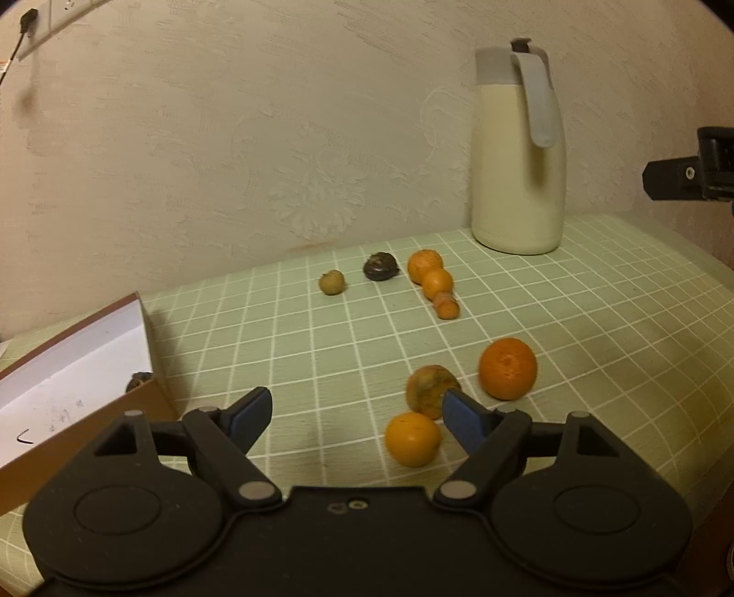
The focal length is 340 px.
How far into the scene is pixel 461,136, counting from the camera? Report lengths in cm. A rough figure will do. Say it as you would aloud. forty-three centimetres
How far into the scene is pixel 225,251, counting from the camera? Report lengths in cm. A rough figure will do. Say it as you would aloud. forty-seven centimetres
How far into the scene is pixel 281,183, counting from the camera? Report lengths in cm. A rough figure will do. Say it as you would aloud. forty-three centimetres
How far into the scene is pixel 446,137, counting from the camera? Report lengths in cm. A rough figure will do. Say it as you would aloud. forty-three centimetres
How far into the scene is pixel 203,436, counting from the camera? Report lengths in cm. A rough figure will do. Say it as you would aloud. eight centimetres
